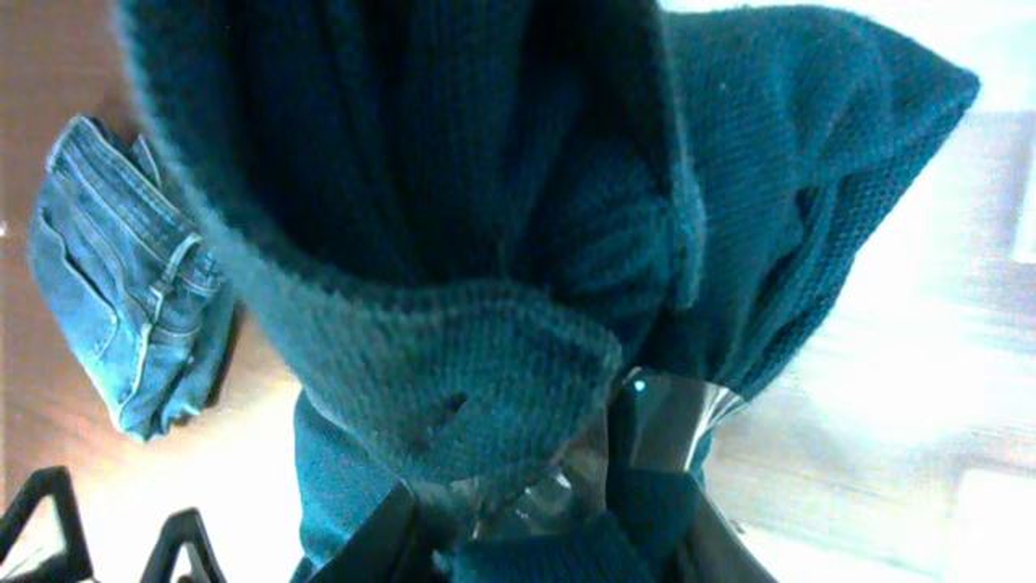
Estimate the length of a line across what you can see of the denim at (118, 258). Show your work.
Physical size ~ 27.7 cm
Edges: (58, 138), (198, 414)
Size in pixels = sqrt((198 - 58)**2 + (414 - 138)**2) = 309 px
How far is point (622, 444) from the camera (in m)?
0.078
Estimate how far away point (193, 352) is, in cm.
44.9
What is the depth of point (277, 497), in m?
0.454
